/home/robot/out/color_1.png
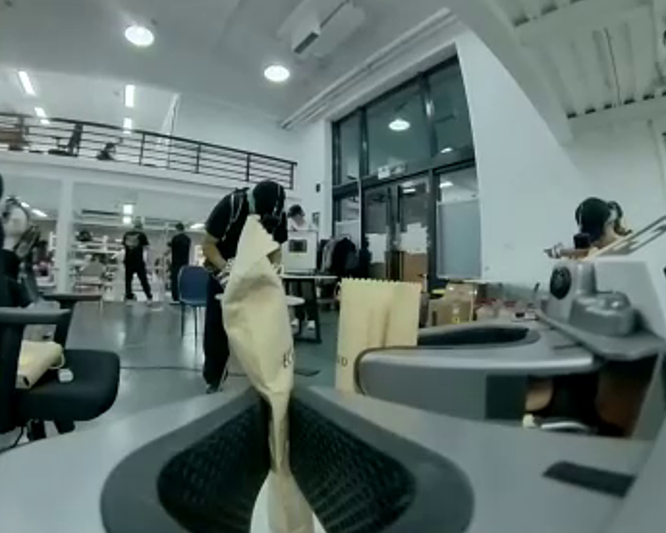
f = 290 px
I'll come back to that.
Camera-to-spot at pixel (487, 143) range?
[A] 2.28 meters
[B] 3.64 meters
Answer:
B
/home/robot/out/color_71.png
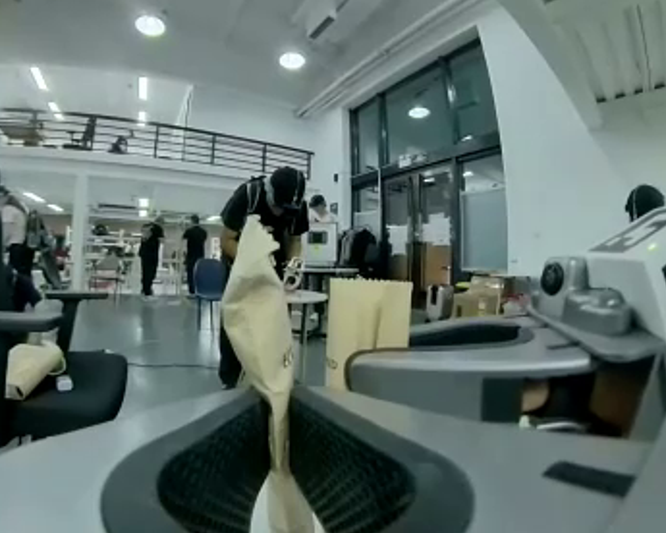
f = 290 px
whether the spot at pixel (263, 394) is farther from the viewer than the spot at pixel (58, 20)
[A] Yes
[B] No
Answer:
B
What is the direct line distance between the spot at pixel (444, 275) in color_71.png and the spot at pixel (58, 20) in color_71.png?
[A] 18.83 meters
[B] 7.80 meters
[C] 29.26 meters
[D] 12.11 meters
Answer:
B
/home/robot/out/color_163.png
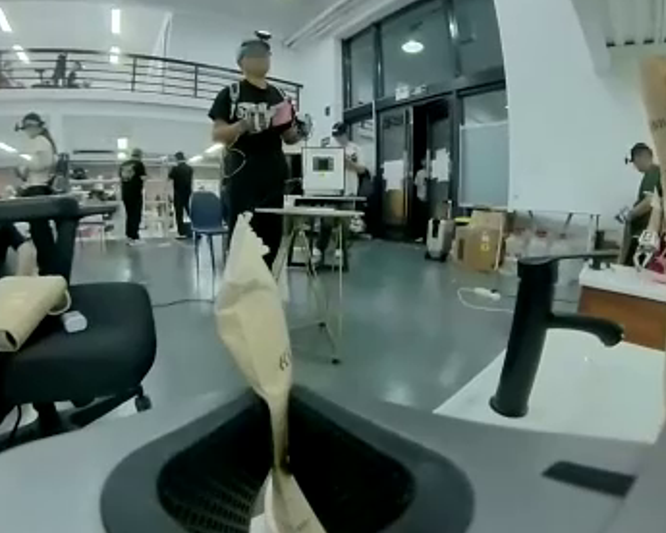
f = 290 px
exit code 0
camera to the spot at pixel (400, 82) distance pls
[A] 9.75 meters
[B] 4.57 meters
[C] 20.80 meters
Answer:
B
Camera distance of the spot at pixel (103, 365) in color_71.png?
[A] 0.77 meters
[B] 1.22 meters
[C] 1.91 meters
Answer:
A
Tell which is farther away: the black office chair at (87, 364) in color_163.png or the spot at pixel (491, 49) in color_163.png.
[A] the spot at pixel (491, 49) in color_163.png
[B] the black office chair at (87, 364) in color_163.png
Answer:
A
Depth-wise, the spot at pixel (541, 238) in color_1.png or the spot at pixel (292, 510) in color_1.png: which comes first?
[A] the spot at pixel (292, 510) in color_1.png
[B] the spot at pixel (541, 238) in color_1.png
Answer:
A
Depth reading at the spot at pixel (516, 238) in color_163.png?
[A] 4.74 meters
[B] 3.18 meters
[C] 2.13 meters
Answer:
B
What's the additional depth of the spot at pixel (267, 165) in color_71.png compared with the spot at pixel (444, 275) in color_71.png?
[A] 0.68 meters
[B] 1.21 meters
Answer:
B
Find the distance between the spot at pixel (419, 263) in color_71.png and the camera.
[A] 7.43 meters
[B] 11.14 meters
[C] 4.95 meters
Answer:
C
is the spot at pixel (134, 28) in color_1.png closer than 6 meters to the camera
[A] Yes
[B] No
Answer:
A
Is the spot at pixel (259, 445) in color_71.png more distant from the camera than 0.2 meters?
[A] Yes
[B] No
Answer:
B
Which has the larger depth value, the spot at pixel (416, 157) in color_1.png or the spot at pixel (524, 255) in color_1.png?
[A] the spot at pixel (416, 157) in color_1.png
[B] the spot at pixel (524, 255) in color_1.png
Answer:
A
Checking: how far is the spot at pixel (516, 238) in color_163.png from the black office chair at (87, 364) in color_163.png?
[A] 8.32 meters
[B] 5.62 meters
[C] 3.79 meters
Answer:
C
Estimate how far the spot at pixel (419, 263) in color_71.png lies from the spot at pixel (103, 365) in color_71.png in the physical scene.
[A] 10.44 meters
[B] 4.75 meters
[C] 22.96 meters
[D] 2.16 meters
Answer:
B
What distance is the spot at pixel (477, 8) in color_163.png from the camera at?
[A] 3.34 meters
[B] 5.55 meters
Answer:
A
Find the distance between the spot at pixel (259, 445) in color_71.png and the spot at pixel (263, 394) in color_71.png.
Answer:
0.02 meters
